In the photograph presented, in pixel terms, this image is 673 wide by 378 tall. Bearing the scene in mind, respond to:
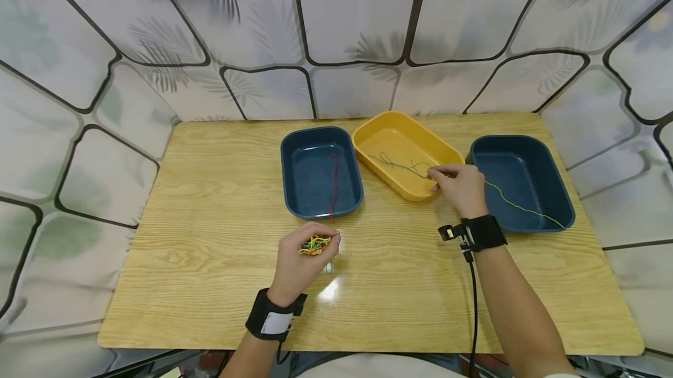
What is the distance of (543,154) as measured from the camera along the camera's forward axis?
556 millimetres

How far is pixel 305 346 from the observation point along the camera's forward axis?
0.457m

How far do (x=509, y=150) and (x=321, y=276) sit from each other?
21.72 inches

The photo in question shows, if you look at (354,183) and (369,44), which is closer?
(369,44)

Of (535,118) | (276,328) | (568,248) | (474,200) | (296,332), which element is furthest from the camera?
(535,118)

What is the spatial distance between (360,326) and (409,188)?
0.333m

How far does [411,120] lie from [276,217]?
408mm

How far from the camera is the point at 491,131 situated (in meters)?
0.666

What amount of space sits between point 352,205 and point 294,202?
13.0 cm

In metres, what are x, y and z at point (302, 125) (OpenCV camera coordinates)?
(-0.090, -0.190, 0.682)

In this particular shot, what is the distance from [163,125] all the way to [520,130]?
0.934m

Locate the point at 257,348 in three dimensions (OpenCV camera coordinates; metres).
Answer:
(-0.108, 0.244, 0.346)

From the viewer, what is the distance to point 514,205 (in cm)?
56.3

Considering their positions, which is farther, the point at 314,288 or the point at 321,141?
the point at 321,141

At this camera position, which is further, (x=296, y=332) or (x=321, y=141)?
(x=321, y=141)

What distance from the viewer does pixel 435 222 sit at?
21.95 inches

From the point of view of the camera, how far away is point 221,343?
1.556 feet

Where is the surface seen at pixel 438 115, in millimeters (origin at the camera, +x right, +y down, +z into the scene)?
(279, -222, 685)

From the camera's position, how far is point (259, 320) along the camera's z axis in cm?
34.7

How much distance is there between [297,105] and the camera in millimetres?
623

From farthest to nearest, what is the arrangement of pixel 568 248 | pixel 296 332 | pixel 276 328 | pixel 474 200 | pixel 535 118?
1. pixel 535 118
2. pixel 568 248
3. pixel 296 332
4. pixel 474 200
5. pixel 276 328

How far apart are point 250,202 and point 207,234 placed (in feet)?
0.394

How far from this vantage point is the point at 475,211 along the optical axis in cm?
40.3
